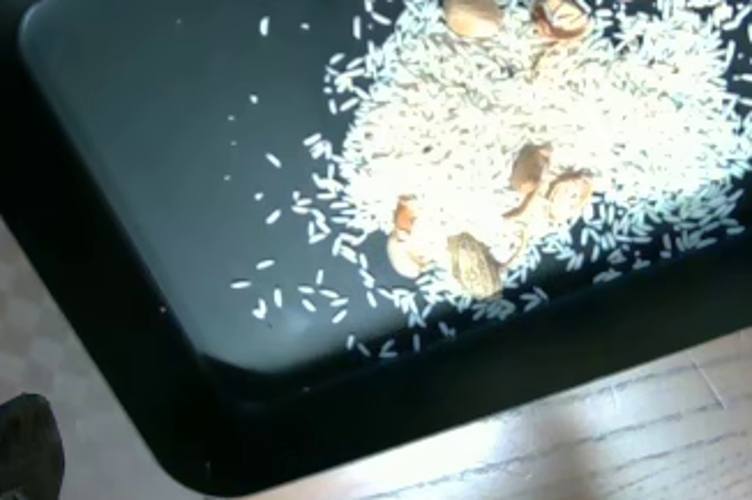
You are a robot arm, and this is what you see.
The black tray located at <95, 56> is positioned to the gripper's left.
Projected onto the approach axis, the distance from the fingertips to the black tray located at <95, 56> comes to 17 centimetres.
